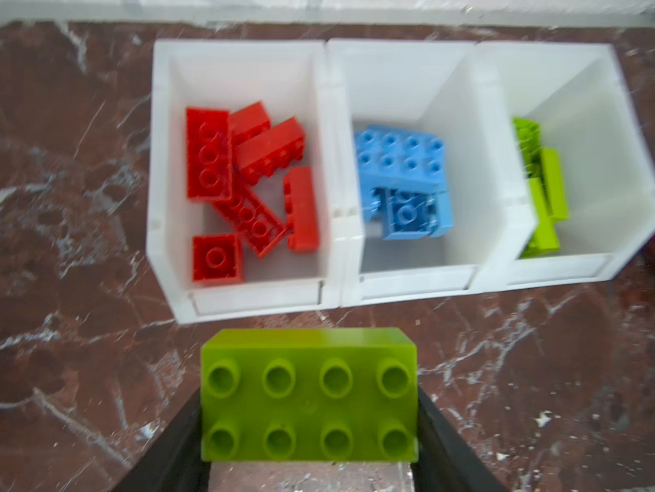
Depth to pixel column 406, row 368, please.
roughly 3.1 in

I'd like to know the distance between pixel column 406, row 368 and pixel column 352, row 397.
roughly 0.7 in

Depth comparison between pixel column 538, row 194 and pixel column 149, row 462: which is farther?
pixel column 538, row 194

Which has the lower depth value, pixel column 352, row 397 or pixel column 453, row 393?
pixel column 352, row 397

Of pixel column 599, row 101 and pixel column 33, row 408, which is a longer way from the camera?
pixel column 599, row 101

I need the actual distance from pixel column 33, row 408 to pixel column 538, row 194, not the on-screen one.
roughly 17.5 in

